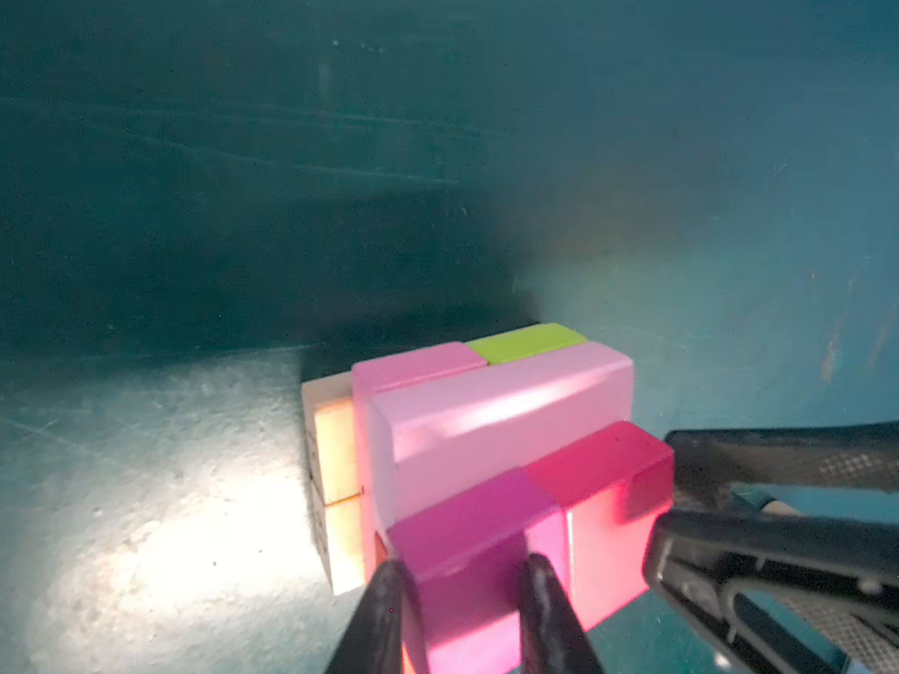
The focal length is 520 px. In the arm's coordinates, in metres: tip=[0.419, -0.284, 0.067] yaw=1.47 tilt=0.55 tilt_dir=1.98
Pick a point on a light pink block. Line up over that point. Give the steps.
Light pink block: at (466, 426)
Where the gripper would land: (456, 577)
Gap right in the picture ≈ 0.009 m
Gap up in the picture ≈ 0.020 m
Picture right, in the arm's axes = (cos(yaw), sin(yaw)) = (cos(1.47), sin(1.47)) = (0.101, 0.995)
Picture up, in the arm's axes = (-sin(yaw), cos(yaw)) = (-0.995, 0.101)
Move = gap right * picture right + gap up * picture up = 0.009 * (0.101, 0.995) + 0.020 * (-0.995, 0.101) = (-0.019, 0.011) m
New position = tip + move = (0.419, -0.284) + (-0.019, 0.011) = (0.400, -0.273) m
Distance to move = sqrt((-0.019)^2 + 0.011^2) = 0.022 m
Lined up to begin with (within 0.02 m)? 0.022 >= 0.02, so no
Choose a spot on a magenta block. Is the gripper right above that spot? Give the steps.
Magenta block: at (466, 543)
Where the gripper would land: (456, 577)
Gap right in the picture ≈ 0.002 m
Gap up in the picture ≈ 0.006 m
Picture right, in the arm's axes = (cos(yaw), sin(yaw)) = (cos(1.47), sin(1.47)) = (0.101, 0.995)
Picture up, in the arm's axes = (-sin(yaw), cos(yaw)) = (-0.995, 0.101)
Move = gap right * picture right + gap up * picture up = 0.002 * (0.101, 0.995) + 0.006 * (-0.995, 0.101) = (-0.006, 0.003) m
New position = tip + move = (0.419, -0.284) + (-0.006, 0.003) = (0.413, -0.281) m
Distance to move = sqrt((-0.006)^2 + 0.003^2) = 0.007 m
Lined up (within 0.02 m)? 0.007 < 0.02, so yes
